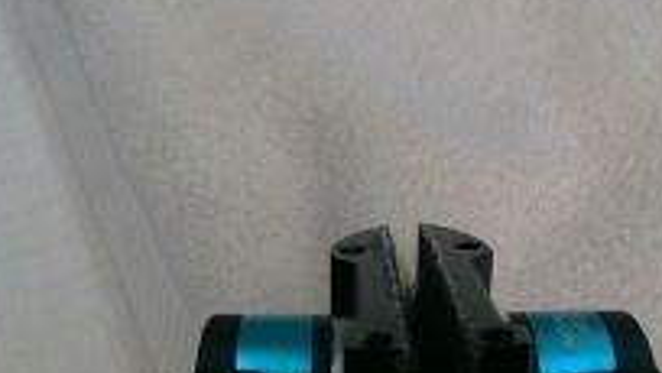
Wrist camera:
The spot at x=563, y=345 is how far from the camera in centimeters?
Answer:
8.1
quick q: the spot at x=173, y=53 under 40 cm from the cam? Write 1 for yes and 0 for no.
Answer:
1
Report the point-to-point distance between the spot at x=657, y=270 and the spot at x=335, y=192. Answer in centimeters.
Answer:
7.4
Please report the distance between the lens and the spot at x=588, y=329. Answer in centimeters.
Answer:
8.3
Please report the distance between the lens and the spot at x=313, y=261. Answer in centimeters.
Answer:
15.7
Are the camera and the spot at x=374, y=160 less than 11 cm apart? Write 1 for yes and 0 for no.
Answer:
0
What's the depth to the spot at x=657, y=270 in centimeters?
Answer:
15.4
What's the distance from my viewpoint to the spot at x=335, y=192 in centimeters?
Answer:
16.9
